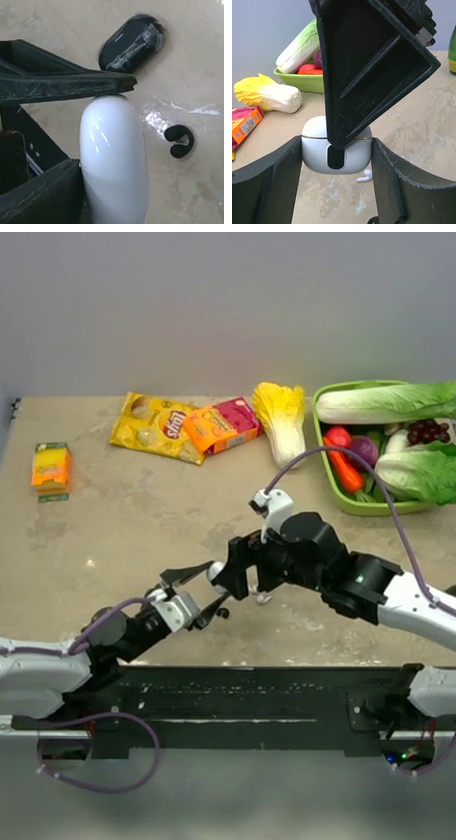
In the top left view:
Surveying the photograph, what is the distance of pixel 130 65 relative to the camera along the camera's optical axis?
0.35m

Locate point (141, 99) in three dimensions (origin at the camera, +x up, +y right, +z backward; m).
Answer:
(0.011, 0.027, -0.364)

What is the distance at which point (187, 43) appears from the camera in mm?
346

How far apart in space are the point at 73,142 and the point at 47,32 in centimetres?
12.0

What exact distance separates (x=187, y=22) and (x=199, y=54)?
0.105 ft

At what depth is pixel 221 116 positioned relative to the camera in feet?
1.05

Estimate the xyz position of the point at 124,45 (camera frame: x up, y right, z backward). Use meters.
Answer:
(0.056, 0.012, -0.351)

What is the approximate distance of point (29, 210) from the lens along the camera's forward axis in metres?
0.11

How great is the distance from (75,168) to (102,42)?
0.881 ft

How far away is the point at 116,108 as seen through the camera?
142 mm

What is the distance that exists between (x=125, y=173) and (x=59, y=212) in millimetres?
25

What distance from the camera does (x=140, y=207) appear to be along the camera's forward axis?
0.469 feet

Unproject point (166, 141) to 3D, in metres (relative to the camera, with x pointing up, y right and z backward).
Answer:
(-0.025, 0.047, -0.345)

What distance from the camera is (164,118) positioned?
34.9 centimetres

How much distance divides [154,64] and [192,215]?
0.14 meters

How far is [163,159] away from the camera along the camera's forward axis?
1.131ft

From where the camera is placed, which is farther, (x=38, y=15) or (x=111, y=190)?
(x=38, y=15)

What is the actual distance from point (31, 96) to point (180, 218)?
0.22m

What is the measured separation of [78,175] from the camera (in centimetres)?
14.5
